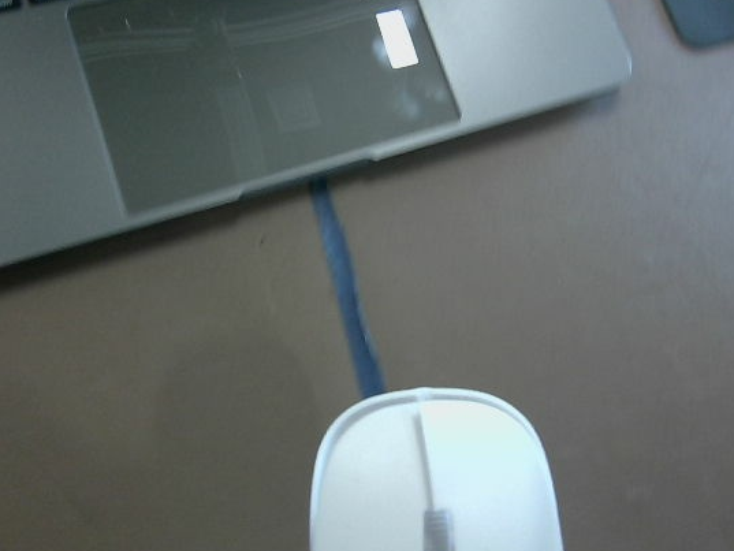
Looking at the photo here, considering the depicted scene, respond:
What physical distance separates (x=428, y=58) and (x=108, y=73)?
12.6cm

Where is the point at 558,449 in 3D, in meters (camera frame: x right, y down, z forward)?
(0.074, 0.067, 0.242)

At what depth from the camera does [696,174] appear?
270 mm

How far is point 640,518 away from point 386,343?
0.118 meters

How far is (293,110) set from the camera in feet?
0.825

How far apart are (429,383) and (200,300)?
0.091 metres

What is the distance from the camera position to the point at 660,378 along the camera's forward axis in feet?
0.825

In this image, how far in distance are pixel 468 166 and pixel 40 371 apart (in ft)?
0.581

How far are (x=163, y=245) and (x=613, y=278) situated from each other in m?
0.178

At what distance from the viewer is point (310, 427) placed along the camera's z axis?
234mm

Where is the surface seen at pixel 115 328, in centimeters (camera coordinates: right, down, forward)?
(-9.0, 1.9, 23.2)

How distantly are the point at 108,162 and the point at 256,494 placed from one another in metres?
0.133

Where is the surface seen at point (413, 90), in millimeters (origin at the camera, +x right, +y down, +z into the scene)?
(19, -76, 260)

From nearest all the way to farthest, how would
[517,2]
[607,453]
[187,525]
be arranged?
[187,525] < [607,453] < [517,2]

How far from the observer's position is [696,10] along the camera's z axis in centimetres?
28.5

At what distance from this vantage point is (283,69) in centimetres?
25.4

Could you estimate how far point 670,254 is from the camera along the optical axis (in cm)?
26.2

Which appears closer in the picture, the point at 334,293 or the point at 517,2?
the point at 334,293

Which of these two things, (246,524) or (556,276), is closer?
(246,524)

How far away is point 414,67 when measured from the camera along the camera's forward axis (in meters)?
0.260

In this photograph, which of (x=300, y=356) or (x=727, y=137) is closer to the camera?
(x=300, y=356)

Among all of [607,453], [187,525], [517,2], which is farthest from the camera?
[517,2]

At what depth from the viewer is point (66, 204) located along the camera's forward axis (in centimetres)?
23.5
